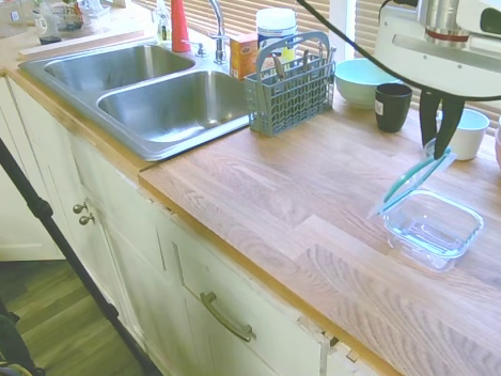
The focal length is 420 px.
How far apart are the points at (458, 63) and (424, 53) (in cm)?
4.4
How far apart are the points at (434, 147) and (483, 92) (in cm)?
10.8
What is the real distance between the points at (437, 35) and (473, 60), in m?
0.047
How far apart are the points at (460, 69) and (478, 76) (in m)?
0.021
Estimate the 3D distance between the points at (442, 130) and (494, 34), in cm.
13.9
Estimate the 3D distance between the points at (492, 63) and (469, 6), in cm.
6.6
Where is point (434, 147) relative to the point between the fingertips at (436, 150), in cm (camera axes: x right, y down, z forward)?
-0.7, -0.3, -1.3
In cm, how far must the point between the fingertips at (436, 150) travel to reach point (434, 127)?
3.7
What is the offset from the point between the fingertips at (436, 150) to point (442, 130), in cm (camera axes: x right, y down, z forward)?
-0.2, -2.4, -3.2
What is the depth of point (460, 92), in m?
0.471
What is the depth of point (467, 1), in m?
0.405
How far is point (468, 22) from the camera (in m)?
0.414
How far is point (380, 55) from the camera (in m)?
0.534
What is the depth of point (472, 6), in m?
0.405
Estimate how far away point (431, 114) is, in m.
0.519
